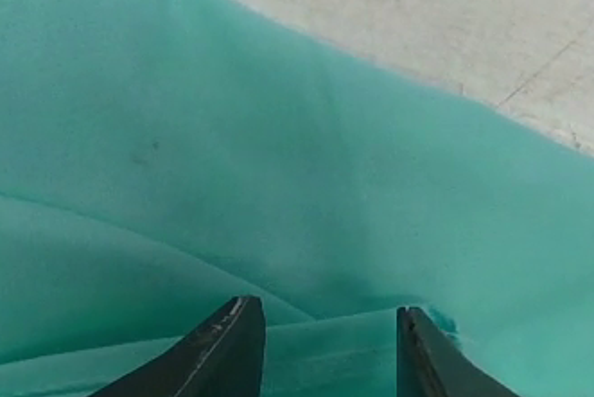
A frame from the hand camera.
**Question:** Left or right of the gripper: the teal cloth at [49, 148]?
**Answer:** Left.

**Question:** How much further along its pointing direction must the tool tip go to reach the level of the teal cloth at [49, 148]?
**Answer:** ~0.028 m.

